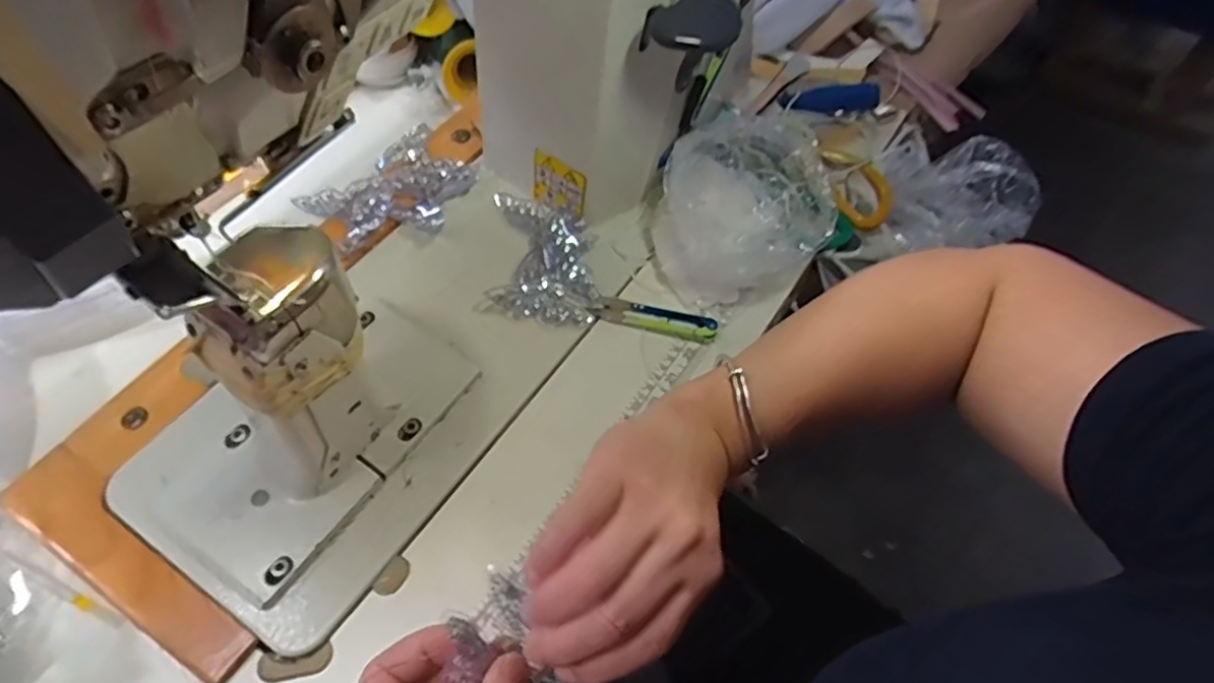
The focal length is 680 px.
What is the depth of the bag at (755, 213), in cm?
54.0
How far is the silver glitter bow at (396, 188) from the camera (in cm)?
56.9
